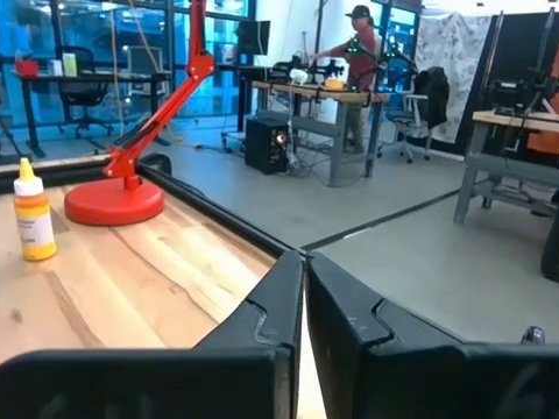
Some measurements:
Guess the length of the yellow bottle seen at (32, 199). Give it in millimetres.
~119 millimetres.
